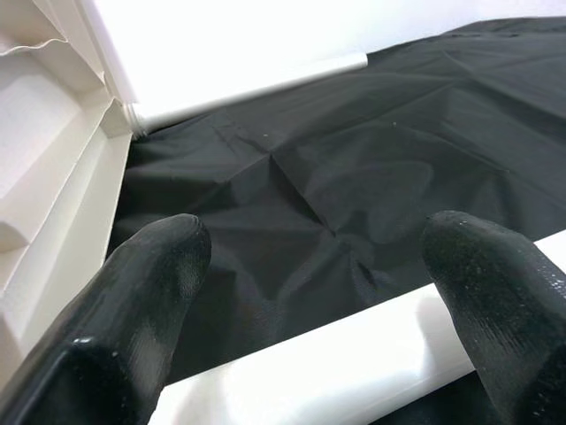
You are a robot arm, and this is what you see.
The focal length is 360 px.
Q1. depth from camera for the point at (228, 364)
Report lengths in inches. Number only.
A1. 4.9

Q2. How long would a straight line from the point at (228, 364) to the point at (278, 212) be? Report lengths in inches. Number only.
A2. 5.5

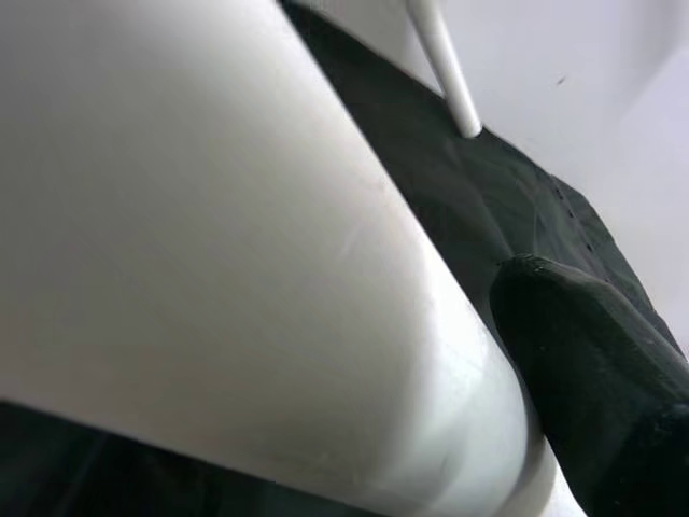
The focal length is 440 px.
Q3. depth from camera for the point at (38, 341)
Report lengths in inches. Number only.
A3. 1.7

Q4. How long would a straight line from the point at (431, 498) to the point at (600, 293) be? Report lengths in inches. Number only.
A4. 1.6

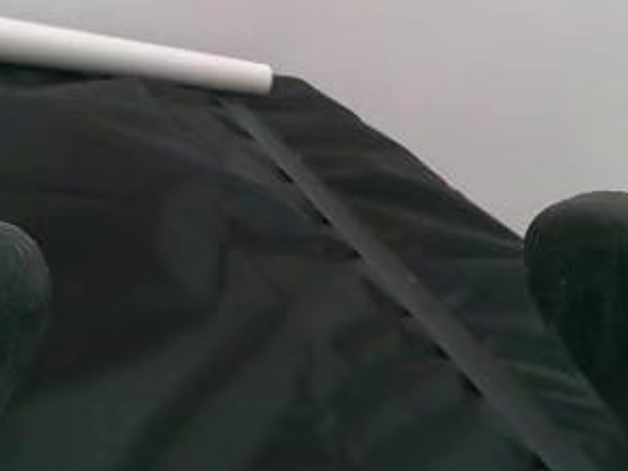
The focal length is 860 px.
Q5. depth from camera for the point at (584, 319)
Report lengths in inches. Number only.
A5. 3.7

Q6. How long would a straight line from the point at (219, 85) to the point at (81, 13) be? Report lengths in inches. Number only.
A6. 5.0

